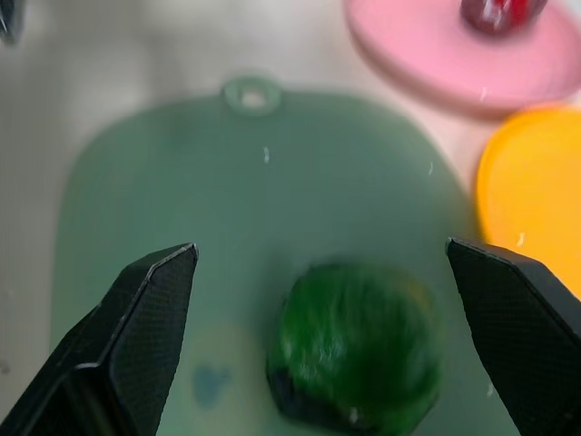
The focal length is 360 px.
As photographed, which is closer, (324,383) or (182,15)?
(324,383)

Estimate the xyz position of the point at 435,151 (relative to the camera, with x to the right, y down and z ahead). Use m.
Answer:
(0.095, -0.042, 0.226)

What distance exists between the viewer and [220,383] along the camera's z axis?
5.64 inches

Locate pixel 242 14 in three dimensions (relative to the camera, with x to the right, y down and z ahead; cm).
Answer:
(-3.3, -15.4, 27.1)

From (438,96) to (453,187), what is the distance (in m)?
0.078

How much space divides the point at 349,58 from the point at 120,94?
0.523ft

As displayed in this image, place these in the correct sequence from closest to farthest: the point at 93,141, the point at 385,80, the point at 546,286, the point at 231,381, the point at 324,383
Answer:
1. the point at 546,286
2. the point at 324,383
3. the point at 231,381
4. the point at 93,141
5. the point at 385,80

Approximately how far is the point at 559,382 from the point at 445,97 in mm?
230

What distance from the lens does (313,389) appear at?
111mm

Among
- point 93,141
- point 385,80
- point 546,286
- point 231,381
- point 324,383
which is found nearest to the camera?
point 546,286

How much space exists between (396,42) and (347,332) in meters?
0.247

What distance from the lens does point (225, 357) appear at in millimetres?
148

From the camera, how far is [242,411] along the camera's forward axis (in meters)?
0.138

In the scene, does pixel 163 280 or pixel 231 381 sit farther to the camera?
pixel 231 381

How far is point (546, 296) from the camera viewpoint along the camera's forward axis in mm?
65

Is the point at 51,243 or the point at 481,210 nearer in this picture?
the point at 51,243

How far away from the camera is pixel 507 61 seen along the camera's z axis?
282 millimetres

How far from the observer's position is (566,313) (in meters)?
0.061

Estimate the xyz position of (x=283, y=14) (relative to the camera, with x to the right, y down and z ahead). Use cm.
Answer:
(-0.2, -15.7, 27.8)

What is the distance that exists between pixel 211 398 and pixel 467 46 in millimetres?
310

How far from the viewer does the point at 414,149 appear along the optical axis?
22.4 centimetres

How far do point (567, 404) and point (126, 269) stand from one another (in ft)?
0.285

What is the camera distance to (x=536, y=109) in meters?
0.250
